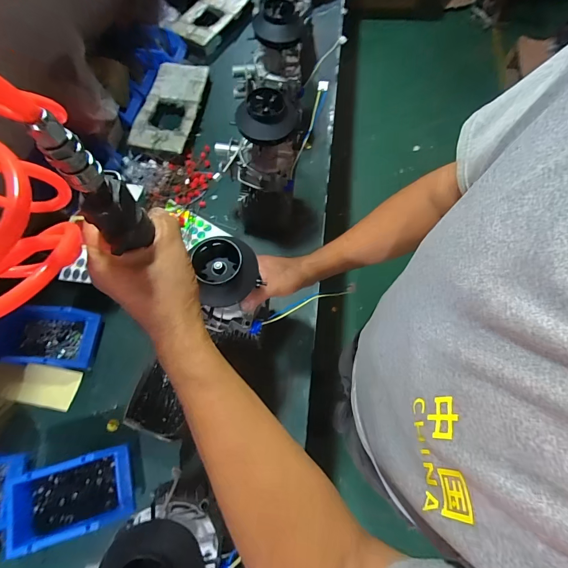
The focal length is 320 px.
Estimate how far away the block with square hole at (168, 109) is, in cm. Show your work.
Opposite edges: (185, 64), (155, 153)
Real size ≈ 27.3 cm
Apparent size = √((185 − 155)² + (153 − 64)²) = 94 px
Distance from the camera = focal length × real size ÷ apparent size = 320 × 27.3 ÷ 94 = 92.9 cm
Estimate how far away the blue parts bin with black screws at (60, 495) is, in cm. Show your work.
Opposite edges: (4, 520), (132, 482)
Real size ≈ 23.8 cm
Apparent size = √((132 − 4)² + (520 − 482)²) = 134 px
Distance from the camera = focal length × real size ÷ apparent size = 320 × 23.8 ÷ 134 = 56.8 cm
